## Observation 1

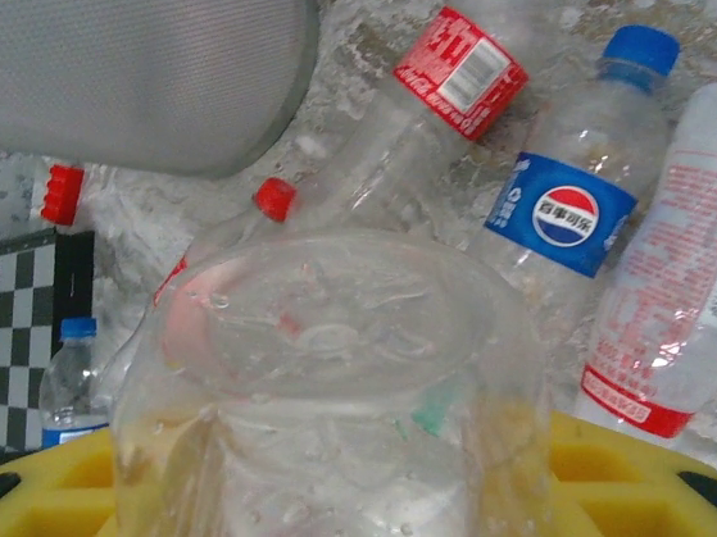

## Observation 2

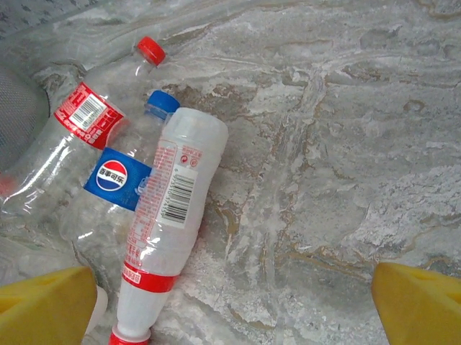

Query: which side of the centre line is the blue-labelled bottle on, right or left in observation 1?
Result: Right.
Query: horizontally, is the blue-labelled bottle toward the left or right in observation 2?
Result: Left.
